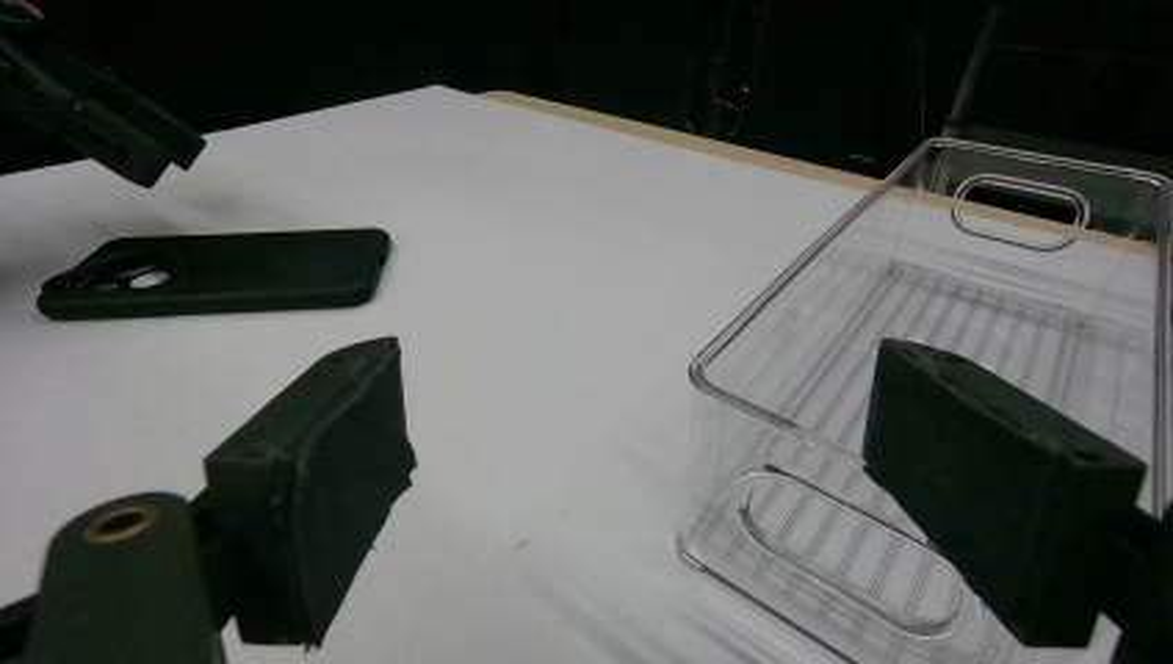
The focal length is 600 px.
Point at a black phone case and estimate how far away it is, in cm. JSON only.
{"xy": [178, 275], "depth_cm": 31.8}
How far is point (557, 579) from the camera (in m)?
0.19
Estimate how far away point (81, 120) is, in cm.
28.4
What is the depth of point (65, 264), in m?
0.35
